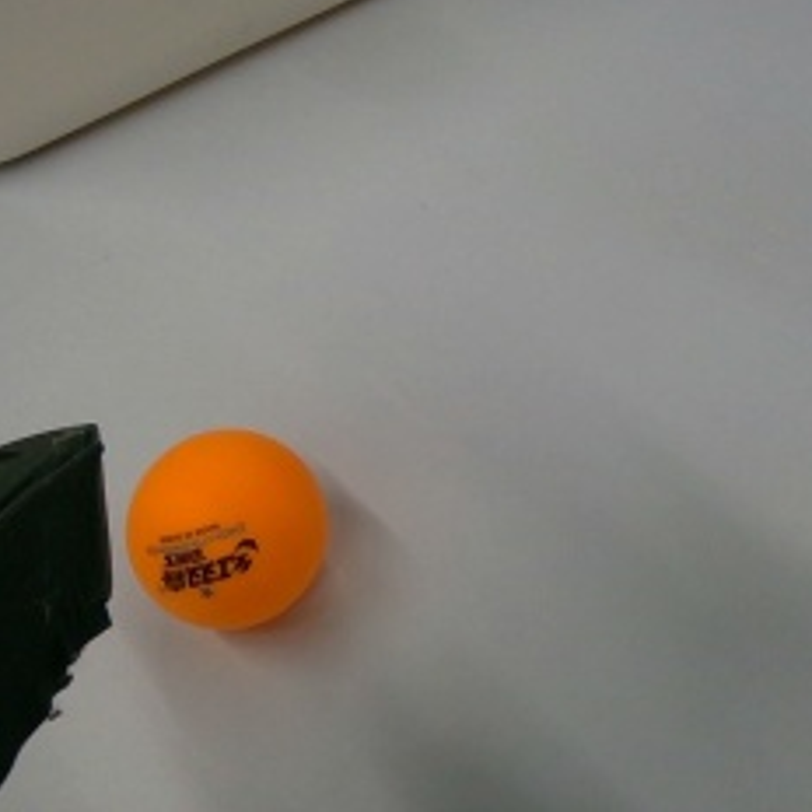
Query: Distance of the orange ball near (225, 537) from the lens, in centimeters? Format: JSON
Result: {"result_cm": 13.7}
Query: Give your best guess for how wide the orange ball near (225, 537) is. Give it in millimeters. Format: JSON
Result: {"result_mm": 37}
